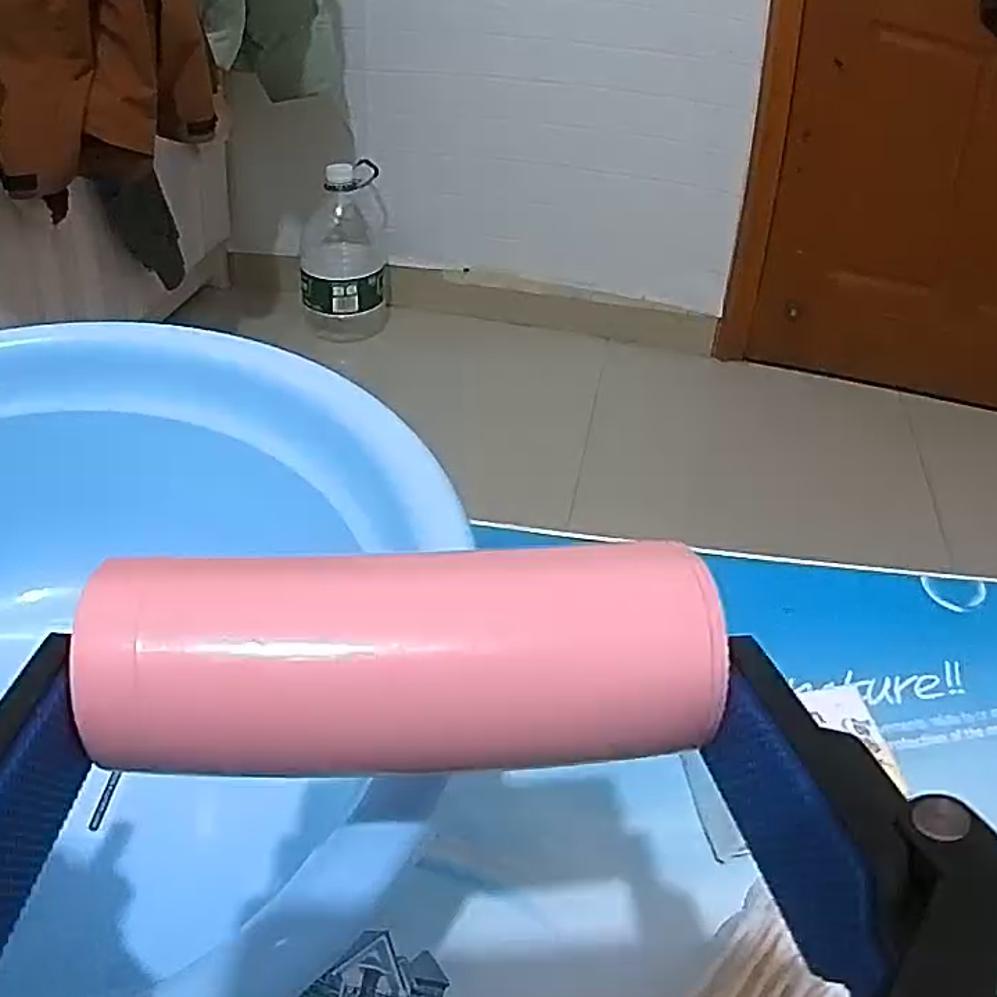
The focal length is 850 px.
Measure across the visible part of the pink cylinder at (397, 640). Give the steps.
Actual size ≈ 2.9 cm
Edges: (395, 554), (401, 771)
Size in the image = sqrt((401 - 395)^2 + (771 - 554)^2) = 217 px
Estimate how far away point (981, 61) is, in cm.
109.6
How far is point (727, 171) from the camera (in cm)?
137.9
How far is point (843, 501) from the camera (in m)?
1.210
